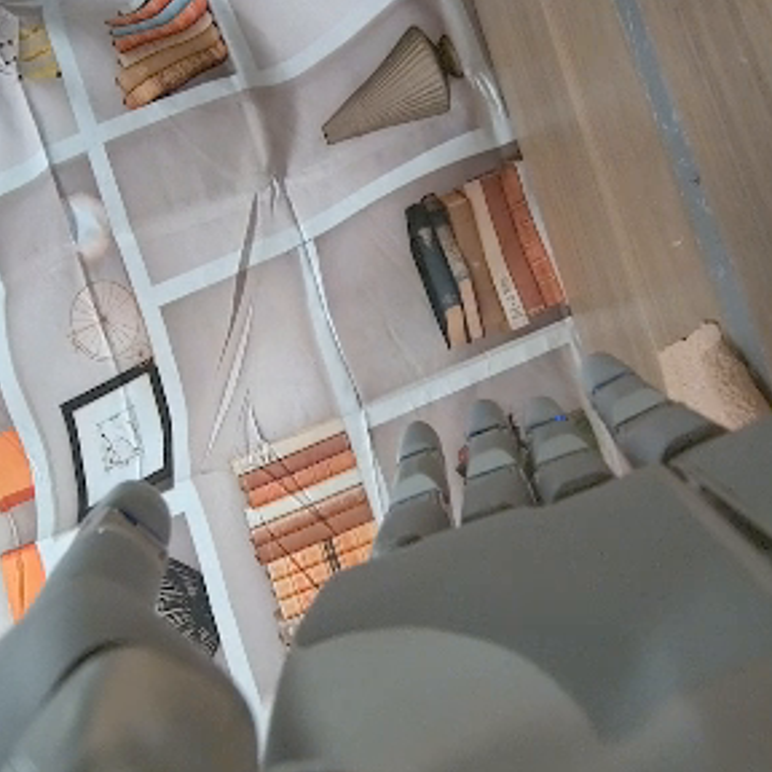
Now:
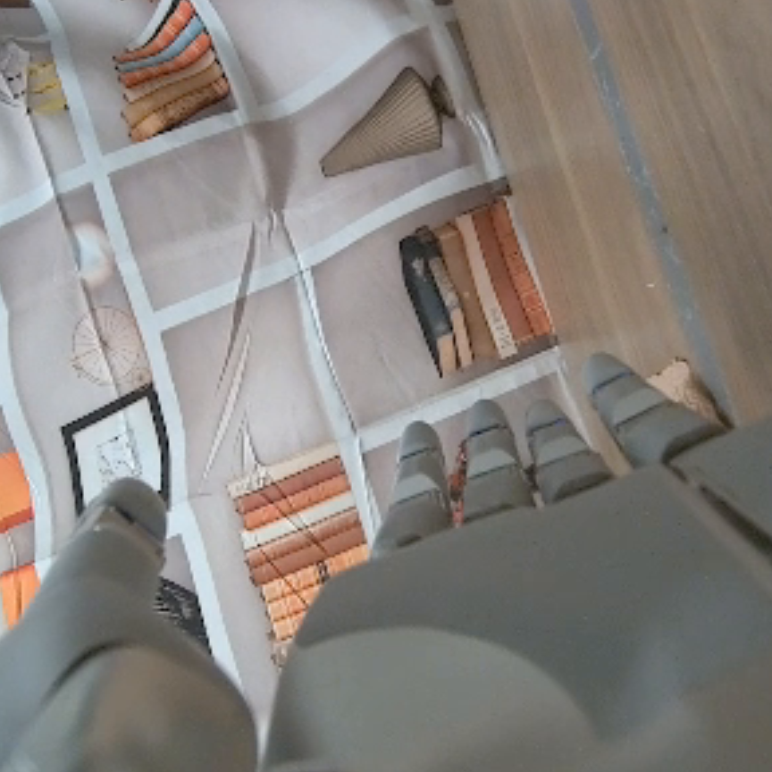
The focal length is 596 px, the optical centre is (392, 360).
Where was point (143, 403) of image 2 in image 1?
[144, 379]
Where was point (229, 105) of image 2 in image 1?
[227, 70]
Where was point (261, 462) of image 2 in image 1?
[265, 438]
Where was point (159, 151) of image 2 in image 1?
[155, 119]
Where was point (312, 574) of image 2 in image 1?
[318, 552]
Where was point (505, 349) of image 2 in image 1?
[516, 320]
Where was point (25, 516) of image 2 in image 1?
[27, 494]
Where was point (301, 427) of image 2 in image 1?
[306, 402]
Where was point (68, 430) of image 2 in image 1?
[67, 407]
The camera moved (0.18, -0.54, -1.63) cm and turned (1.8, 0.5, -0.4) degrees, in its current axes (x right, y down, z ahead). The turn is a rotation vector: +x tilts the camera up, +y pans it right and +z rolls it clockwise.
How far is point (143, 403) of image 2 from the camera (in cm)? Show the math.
Match in image 1: (144, 379)
Lens distortion: small
With the camera's turn undone = (144, 379) rotated by (-1.8, -0.5, 0.4) degrees = (137, 396)
Parallax in y = 396 - 403 = -7 px, too small to triangulate
Depth ≈ 55.6 cm
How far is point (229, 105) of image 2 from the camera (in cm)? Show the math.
Match in image 1: (227, 70)
Lens distortion: small, but non-square pixels can throw off triangulation
Depth ≈ 58.8 cm
